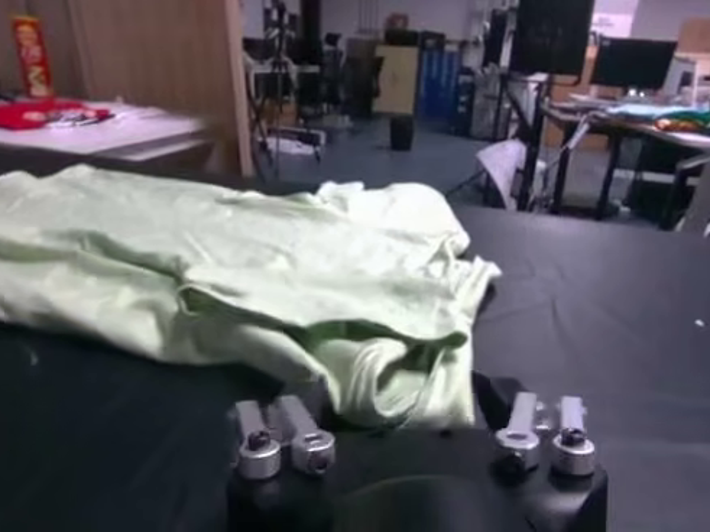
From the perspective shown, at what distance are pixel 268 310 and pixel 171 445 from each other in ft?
0.281

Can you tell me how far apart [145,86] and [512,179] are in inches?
95.75

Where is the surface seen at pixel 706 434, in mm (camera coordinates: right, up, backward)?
(187, -90, -241)

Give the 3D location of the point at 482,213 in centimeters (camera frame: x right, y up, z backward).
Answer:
(15.4, 6.3, -56.9)

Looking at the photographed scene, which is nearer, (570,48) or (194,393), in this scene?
(194,393)

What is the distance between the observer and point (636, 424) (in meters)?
0.247

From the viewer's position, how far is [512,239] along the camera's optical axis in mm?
492

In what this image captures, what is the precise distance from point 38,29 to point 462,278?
1.520 m

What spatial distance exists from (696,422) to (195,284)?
29.4 centimetres

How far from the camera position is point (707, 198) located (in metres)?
1.387

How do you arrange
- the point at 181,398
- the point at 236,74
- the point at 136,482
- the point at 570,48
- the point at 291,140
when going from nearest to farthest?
the point at 136,482 → the point at 181,398 → the point at 236,74 → the point at 570,48 → the point at 291,140

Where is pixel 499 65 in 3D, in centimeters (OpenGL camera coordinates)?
(86.0, 118.8, -279.7)

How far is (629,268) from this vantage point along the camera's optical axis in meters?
0.434

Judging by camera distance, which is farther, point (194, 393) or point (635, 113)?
point (635, 113)

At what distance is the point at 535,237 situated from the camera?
19.64 inches

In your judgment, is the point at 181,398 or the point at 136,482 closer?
the point at 136,482

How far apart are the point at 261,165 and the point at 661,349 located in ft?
13.277

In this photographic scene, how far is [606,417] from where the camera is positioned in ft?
0.829

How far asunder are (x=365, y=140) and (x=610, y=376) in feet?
18.393

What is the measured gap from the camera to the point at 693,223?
1.424 metres

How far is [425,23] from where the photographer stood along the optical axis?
22.688ft

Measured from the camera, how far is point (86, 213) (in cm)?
49.3

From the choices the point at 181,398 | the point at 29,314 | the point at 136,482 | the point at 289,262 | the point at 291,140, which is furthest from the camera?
the point at 291,140
